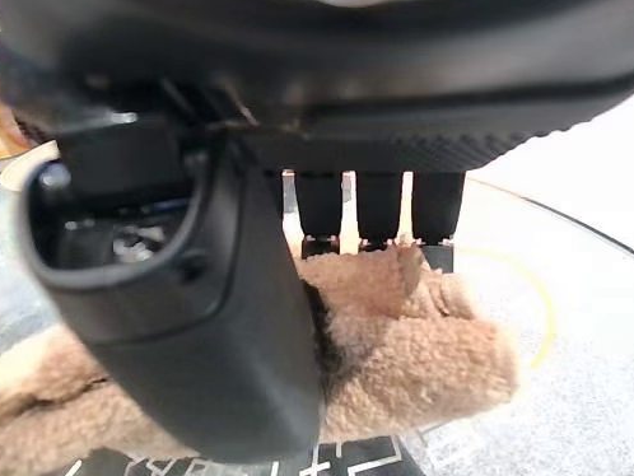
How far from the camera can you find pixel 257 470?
12.8 centimetres

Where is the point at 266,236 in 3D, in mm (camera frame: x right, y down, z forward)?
(-9, 0, 74)

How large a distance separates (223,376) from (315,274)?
1.68 inches

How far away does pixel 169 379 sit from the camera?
2.78 inches

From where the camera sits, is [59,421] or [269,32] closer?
[269,32]

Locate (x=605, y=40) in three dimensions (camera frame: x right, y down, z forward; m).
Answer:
(0.040, -0.028, 0.052)

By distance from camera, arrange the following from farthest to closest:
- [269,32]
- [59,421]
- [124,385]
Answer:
1. [59,421]
2. [124,385]
3. [269,32]

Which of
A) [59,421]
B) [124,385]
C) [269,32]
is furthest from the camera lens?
[59,421]

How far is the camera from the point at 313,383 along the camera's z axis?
94 millimetres

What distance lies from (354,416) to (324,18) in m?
0.088

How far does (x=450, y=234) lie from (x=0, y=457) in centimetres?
14.0

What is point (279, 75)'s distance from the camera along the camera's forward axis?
56mm

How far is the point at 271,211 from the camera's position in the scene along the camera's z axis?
75 millimetres

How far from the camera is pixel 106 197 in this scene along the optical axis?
6.4 centimetres

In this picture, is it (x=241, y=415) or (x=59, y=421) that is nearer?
(x=241, y=415)

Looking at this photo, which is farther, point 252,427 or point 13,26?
point 252,427

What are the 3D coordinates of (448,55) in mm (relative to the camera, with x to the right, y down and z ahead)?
(18, -25, 54)

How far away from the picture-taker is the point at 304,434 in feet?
0.300

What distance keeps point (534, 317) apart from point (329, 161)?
0.242 m

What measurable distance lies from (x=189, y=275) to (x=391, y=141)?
0.045 metres

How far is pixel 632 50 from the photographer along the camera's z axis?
5.4 centimetres

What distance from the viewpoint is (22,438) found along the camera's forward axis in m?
0.107
